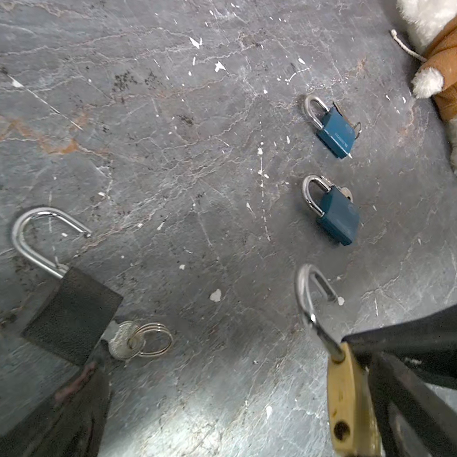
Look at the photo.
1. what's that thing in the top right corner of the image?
It's a fuzzy brown and white item that looks like part of a plush toy.
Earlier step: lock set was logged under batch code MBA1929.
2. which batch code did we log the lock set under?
Batch code MBA1929
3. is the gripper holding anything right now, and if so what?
It's holding a brass-coloured padlock with its shackle open.
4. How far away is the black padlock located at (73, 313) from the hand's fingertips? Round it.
Distance is 0.08m.
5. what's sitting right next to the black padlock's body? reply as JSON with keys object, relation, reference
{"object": "keys on a ring", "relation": "next to", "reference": "black padlock"}
